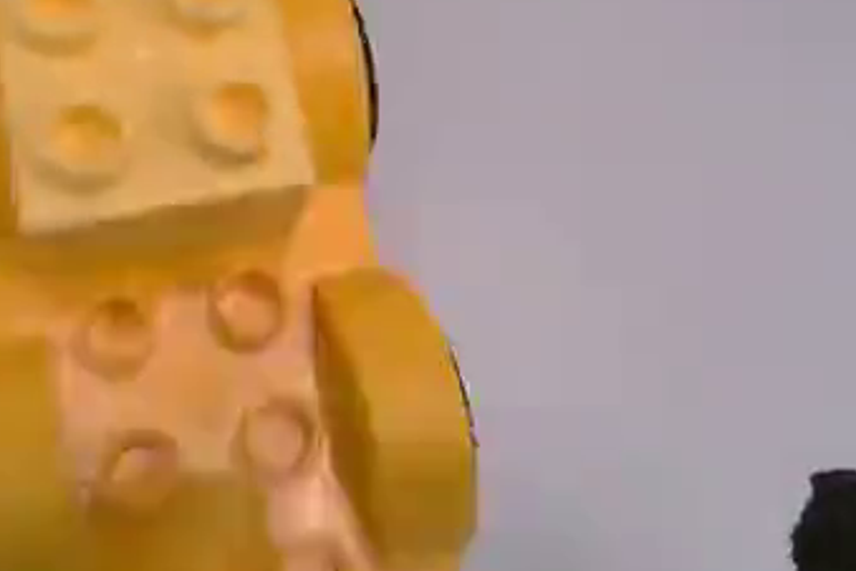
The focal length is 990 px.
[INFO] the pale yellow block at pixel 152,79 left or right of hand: left
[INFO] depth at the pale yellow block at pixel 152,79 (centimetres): 11
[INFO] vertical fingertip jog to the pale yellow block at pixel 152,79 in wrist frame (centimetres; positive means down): -4
